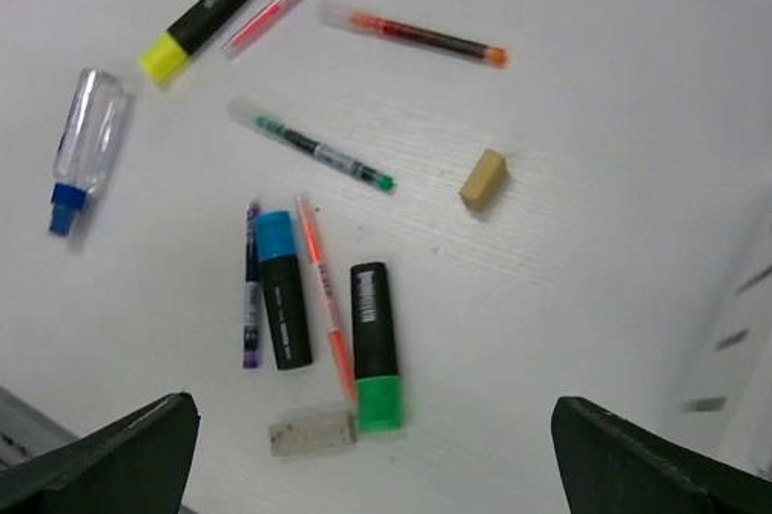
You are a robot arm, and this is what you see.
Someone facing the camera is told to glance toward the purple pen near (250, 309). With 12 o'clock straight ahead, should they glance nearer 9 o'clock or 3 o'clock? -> 3 o'clock.
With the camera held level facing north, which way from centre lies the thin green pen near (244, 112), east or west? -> West.
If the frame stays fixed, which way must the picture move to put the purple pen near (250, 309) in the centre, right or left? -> Right.
